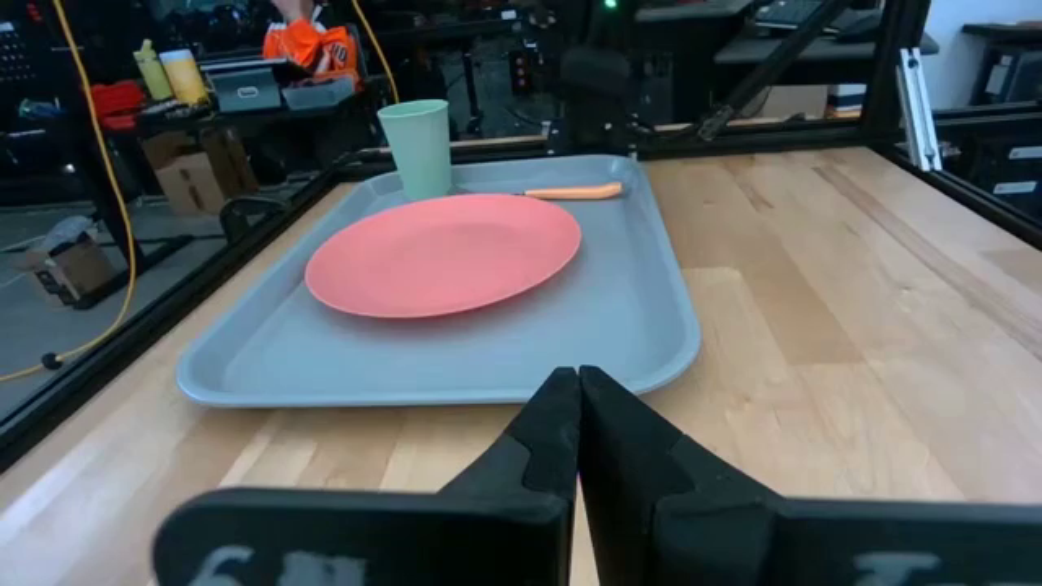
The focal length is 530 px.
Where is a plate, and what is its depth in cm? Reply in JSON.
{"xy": [443, 254], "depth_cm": 50.0}
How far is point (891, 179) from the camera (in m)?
0.576
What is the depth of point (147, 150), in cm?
310.0
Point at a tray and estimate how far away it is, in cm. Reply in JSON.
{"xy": [287, 355], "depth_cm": 38.9}
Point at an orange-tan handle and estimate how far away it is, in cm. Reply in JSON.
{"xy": [595, 192], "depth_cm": 58.9}
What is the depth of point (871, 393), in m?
0.303
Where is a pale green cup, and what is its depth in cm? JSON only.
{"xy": [414, 121], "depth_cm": 58.9}
